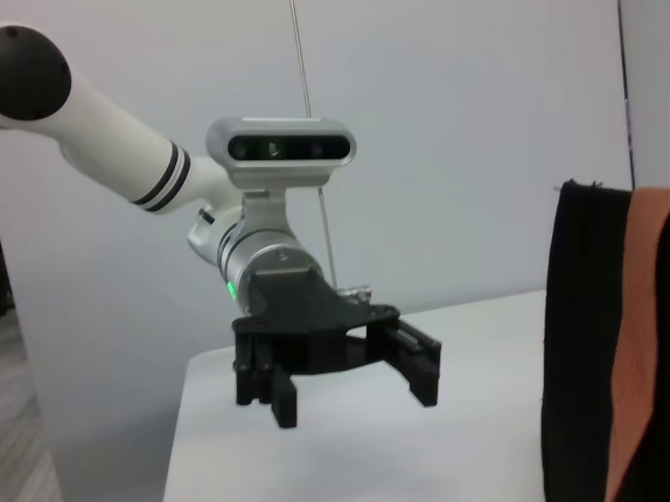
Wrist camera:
What's the distance from my viewpoint to pixel x=442, y=91, in m? Number only.
0.875

Depth to pixel x=269, y=471, please. Measure in m. Number only.
0.533

What's the straight distance from pixel x=442, y=91 over to pixel x=448, y=110, in m? Number only.
0.024

Estimate depth: pixel x=597, y=297. Measure in m. Number only.
0.319

Tell me the distance between the camera and pixel x=7, y=397. Measure in m. Number only.
2.681

